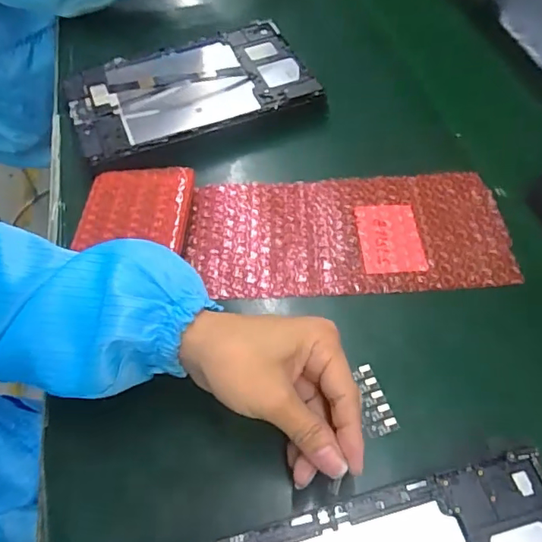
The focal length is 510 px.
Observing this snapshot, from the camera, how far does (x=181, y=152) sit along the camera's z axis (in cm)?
47.7

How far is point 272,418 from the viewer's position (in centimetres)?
27.2

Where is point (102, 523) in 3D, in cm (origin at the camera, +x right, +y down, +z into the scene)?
(-10.0, 15.1, 30.4)

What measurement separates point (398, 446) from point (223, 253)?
0.20 m

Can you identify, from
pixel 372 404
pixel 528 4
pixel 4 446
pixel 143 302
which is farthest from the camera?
pixel 528 4

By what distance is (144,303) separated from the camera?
0.28 meters

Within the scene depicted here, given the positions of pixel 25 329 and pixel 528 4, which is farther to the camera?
pixel 528 4

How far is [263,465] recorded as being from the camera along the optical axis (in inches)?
12.80

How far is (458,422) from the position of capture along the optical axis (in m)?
0.38

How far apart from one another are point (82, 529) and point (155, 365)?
108 millimetres

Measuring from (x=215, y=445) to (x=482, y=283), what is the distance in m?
0.23

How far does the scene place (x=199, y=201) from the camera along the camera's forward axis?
449 millimetres

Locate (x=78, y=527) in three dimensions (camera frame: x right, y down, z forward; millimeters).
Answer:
(-115, 153, 304)

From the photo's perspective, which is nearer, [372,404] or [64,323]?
[64,323]

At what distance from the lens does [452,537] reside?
0.906ft

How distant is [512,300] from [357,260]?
0.12 meters

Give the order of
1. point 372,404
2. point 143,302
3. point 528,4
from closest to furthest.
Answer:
point 143,302
point 372,404
point 528,4

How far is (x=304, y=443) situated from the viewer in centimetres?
27.6

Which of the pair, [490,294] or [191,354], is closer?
[191,354]

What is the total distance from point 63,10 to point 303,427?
1.904ft

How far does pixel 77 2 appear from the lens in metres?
0.60

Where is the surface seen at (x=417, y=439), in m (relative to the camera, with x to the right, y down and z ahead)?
(0.108, 0.125, 0.377)

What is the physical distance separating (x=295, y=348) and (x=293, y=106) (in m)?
0.29
